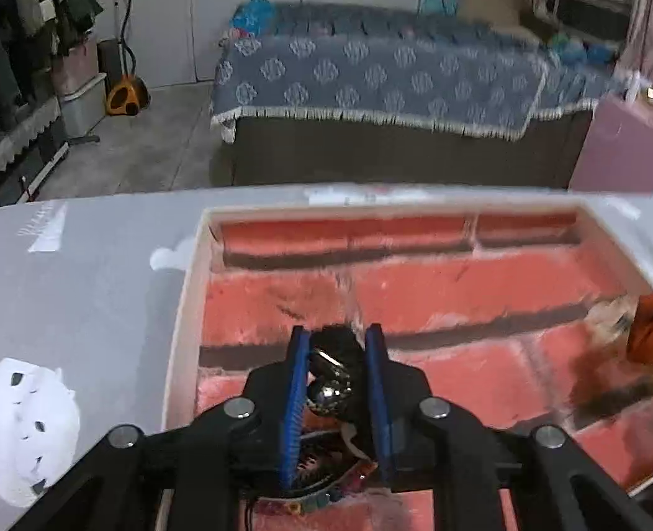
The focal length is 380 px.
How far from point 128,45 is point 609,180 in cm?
348.8

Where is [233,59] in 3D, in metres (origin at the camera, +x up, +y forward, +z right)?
(0.659, 1.084, -0.308)

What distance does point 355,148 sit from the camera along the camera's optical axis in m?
1.372

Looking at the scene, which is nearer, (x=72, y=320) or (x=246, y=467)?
(x=246, y=467)

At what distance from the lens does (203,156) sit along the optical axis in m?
1.943

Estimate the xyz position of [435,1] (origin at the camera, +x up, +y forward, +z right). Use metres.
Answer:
(2.235, 2.599, 0.931)

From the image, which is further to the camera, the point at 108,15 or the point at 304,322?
the point at 108,15

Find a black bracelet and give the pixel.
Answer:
[334,375]

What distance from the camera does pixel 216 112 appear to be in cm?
117.4

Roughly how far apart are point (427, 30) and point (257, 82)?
72.43 inches

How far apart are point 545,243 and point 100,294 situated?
357 millimetres

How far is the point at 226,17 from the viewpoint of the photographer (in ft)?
8.321

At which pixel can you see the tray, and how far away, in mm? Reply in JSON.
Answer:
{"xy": [191, 300], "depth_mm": 212}

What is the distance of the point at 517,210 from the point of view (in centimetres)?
29.4

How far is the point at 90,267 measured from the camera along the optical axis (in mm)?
252

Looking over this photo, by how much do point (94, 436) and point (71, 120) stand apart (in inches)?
102.74

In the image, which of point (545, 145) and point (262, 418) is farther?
point (545, 145)

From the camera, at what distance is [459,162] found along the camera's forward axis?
4.840 ft

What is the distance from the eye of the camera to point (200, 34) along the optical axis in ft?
8.475
